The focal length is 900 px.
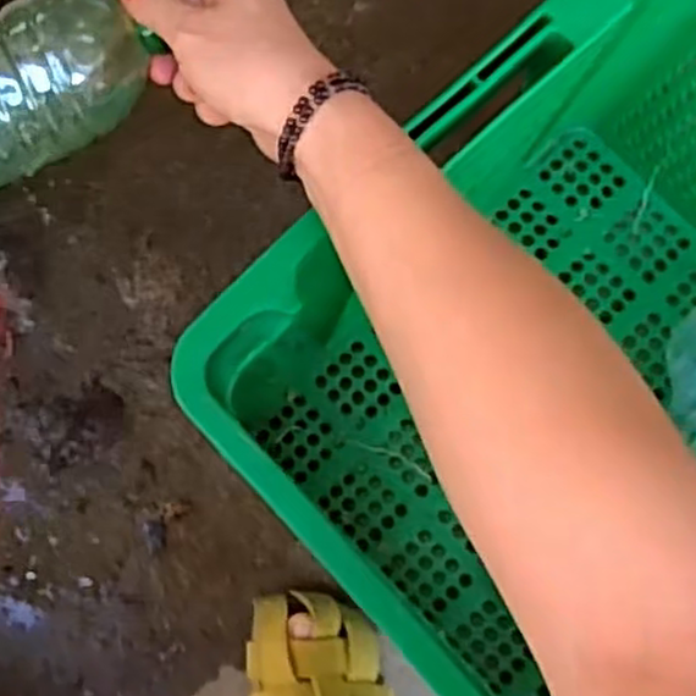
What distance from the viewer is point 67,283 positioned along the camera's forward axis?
2.341 feet

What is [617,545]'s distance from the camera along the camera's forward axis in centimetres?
29.2

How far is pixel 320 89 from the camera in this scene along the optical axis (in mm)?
380

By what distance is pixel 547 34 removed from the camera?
1.500 feet

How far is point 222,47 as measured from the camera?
390 millimetres

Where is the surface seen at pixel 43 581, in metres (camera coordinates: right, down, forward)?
(-0.238, 0.183, 0.679)

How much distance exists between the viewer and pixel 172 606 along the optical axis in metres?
0.692

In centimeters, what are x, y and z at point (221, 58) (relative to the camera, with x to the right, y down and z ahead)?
(-5.7, -12.9, 39.1)

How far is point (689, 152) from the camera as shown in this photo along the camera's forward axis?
0.710 m

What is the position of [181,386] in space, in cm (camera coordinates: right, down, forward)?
(-7.7, 1.8, 40.7)

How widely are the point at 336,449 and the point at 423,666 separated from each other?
0.310 meters

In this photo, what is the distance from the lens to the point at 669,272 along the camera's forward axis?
0.772 m

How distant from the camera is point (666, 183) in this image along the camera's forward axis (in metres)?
0.764

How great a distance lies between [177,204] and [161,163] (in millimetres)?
37
